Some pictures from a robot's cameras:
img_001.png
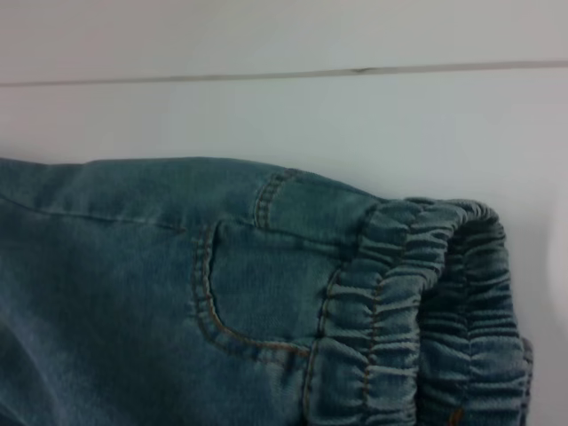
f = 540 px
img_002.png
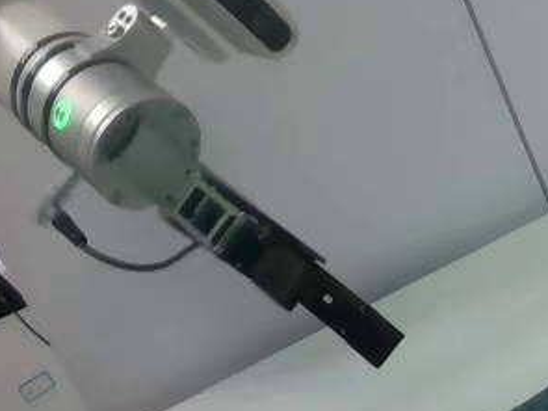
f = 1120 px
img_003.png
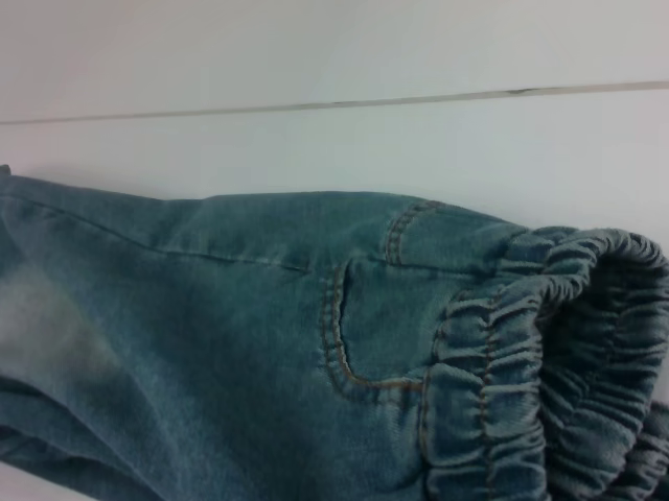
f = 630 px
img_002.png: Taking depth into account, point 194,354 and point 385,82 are 0.257 m apart.
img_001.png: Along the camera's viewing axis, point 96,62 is 0.429 m out.
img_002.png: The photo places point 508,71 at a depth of 0.877 m.
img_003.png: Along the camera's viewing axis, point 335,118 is 0.385 m out.
